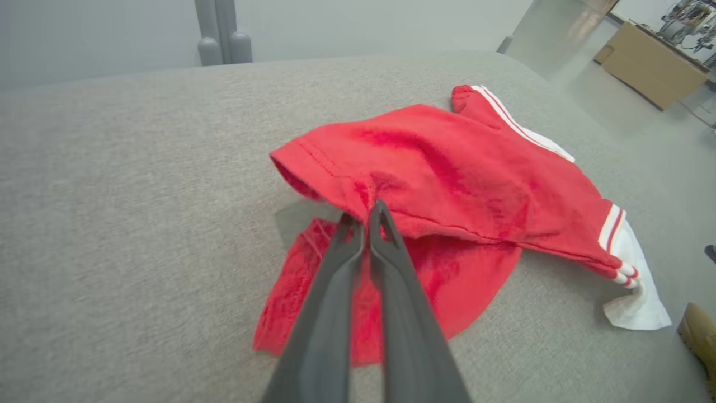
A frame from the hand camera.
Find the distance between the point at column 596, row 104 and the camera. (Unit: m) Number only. 1.69
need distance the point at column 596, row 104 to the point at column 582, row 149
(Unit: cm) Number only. 186
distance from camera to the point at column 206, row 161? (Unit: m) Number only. 0.21
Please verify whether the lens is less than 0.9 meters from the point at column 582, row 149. yes
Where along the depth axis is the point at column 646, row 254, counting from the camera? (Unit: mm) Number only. 296
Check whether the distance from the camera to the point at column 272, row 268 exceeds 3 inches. yes
